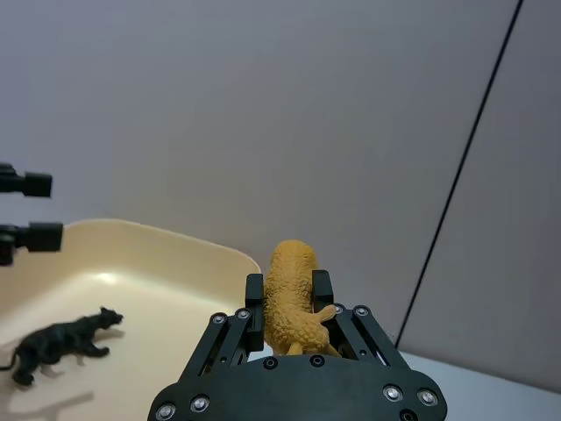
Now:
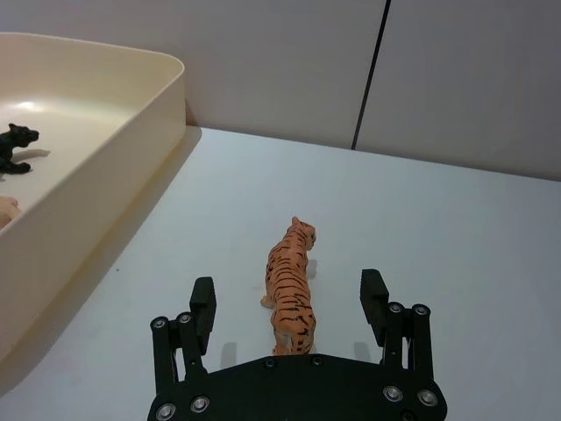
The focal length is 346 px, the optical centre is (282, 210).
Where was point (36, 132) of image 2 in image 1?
[121, 316]
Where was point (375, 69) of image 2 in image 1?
[423, 283]
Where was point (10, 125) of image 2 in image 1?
[102, 309]
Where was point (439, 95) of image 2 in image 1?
[478, 309]
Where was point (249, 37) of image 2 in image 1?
[317, 247]
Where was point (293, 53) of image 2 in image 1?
[353, 262]
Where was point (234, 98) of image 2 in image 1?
hidden
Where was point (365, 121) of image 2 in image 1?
[411, 324]
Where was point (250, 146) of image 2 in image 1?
hidden
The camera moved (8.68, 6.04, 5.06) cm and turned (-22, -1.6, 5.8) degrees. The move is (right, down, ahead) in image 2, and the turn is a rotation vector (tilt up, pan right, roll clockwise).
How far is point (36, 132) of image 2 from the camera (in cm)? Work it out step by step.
Match in image 1: (121, 316)
Lens distortion: small
With the camera's turn undone = (121, 316) rotated by (22, 1.6, -5.8) degrees = (144, 194)
Disparity in x = 144 − 36 = 108 px
Pixels from centre = 144 − 282 = -138 px
Depth = (focal length × move right − pixels from centre × move ahead) / disparity = (346 × 8.68 − (-138) × 5.06) / 108 = (3003.28 − (-698.28)) / 108 = 3701.56 / 108 = 34.3 cm
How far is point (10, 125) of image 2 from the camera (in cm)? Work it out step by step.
Match in image 1: (102, 309)
Lens distortion: small
With the camera's turn undone = (102, 309) rotated by (22, 1.6, -5.8) degrees = (125, 189)
Disparity in x = 125 − 10 = 115 px
Pixels from centre = 125 − 282 = -157 px
Depth = (focal length × move right − pixels from centre × move ahead) / disparity = (346 × 8.68 − (-157) × 5.06) / 115 = (3003.28 − (-794.42)) / 115 = 3797.7 / 115 = 33.0 cm
